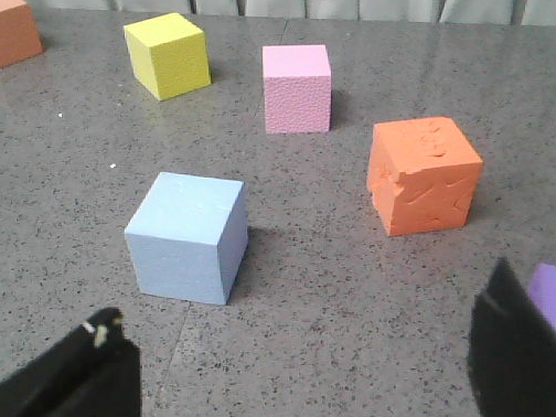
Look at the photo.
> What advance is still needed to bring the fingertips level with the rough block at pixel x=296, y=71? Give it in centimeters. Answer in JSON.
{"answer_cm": 39.1}
